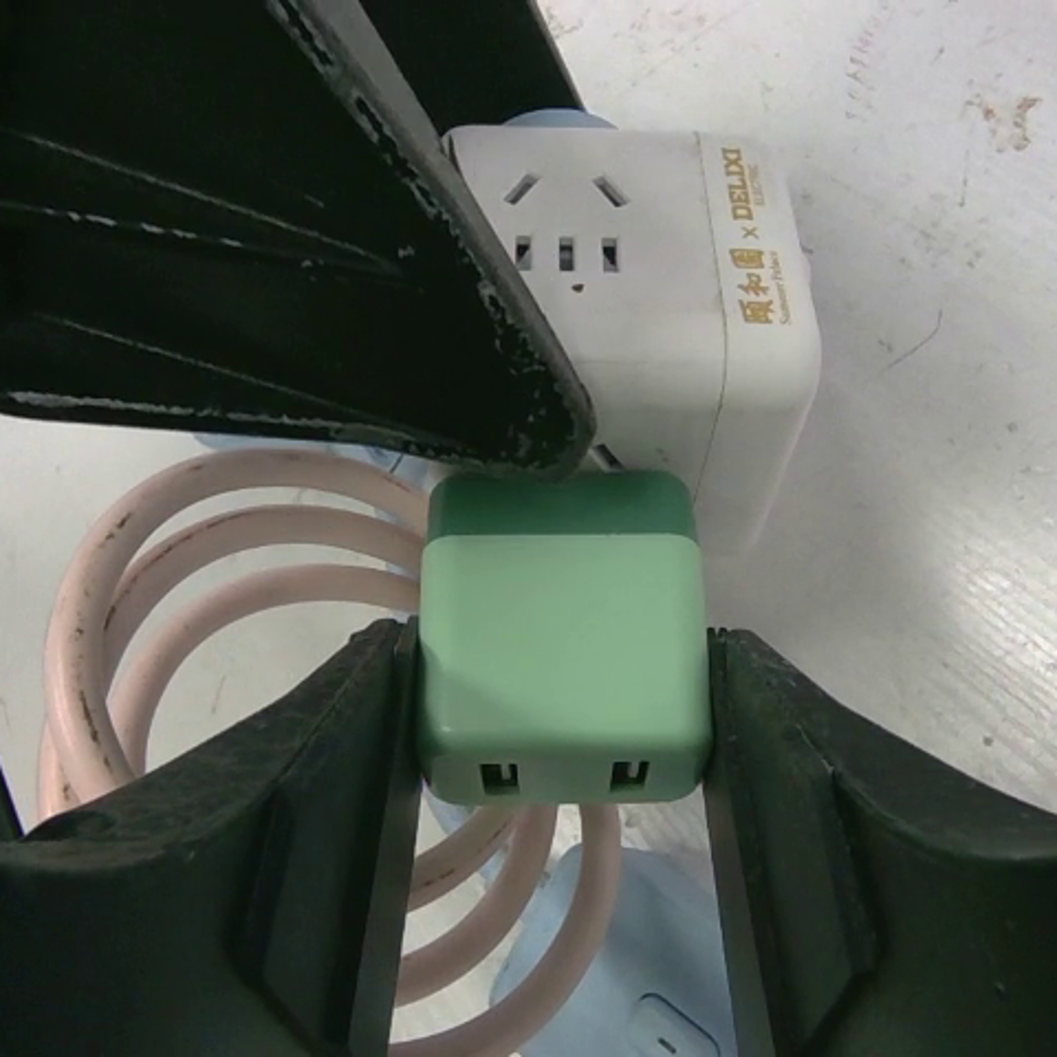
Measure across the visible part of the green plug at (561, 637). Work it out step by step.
Physical size ≈ 3.9 cm
Edge pixels: (420, 639), (706, 635)
Size in pixels = √((706 - 420)² + (639 - 635)²) = 286 px
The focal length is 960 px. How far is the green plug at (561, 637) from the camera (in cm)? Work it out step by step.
Distance from the camera = focal length · physical size / size in pixels = 960 · 3.9 / 286 = 13.1 cm
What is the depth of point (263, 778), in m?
0.085
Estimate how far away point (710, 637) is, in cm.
13.6
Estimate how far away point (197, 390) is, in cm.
11.3
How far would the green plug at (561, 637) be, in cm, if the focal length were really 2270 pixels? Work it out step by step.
Distance from the camera = focal length · physical size / size in pixels = 2270 · 3.9 / 286 = 31.0 cm
